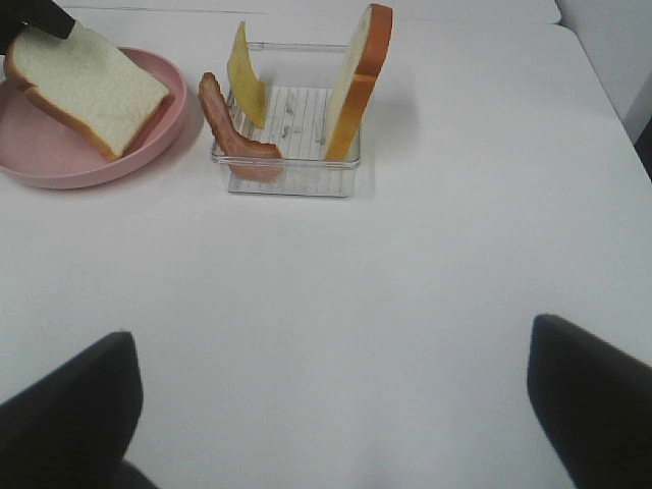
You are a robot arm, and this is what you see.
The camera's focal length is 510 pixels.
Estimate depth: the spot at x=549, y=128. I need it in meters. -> 0.544
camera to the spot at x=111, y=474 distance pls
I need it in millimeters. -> 103
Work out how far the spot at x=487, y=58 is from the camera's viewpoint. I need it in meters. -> 0.629
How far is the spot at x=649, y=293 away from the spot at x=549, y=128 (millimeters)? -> 206
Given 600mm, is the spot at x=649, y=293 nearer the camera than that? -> Yes.
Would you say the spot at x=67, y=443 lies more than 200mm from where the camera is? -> No.
